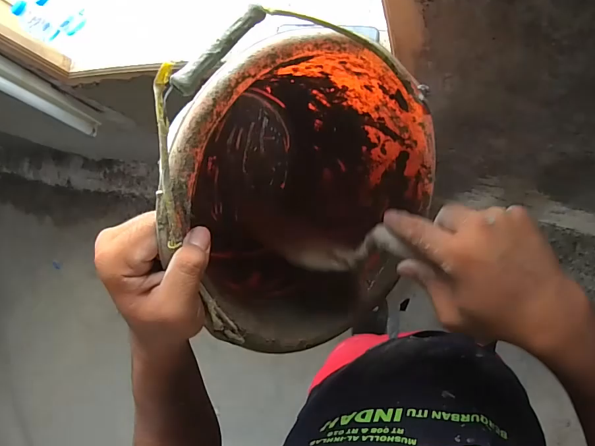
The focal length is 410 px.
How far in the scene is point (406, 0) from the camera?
0.376 m

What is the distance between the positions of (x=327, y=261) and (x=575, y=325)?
0.741 feet

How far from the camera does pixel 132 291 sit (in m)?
0.257

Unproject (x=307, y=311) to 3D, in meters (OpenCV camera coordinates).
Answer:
(0.011, 0.094, 0.426)

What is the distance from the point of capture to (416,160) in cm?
40.9

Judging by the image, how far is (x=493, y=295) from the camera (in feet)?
0.832

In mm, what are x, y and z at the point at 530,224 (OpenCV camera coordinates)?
(173, -1, 266)

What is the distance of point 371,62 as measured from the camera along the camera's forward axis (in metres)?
0.322

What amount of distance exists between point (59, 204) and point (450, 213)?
86.88 inches

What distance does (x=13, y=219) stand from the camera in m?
1.998

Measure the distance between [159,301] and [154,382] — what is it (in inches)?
4.58

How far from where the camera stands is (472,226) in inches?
10.51

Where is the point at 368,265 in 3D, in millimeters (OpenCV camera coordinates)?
(80, 47, 450)

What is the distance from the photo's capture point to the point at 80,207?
6.313 feet

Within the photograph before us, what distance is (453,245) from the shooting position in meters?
0.268
